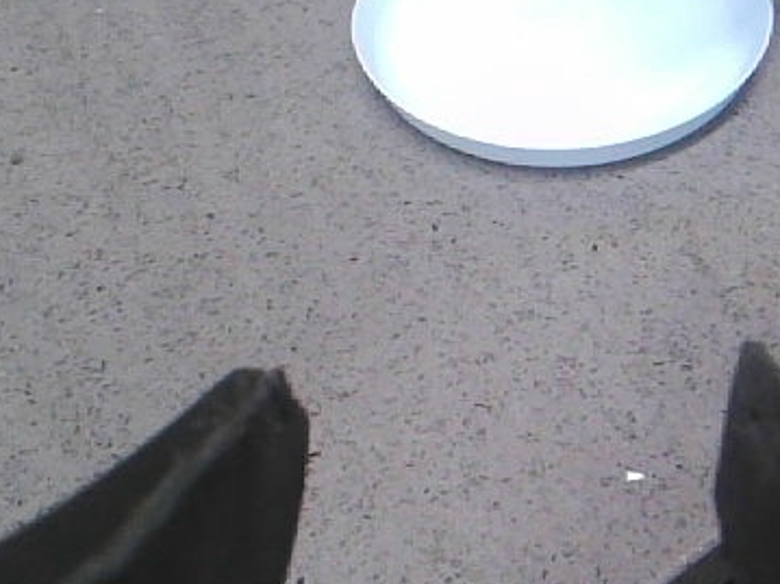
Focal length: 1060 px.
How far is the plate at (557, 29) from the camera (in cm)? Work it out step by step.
Physical size ≈ 17.9 cm
Edge pixels: (353, 31), (770, 31)
Size in the image = 770 - 353 = 417 px
Distance from the camera = focal length · physical size / size in the image = 1060 · 17.9 / 417 = 45.5 cm
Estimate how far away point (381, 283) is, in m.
0.390
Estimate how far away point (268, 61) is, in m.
0.484
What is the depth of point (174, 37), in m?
0.501
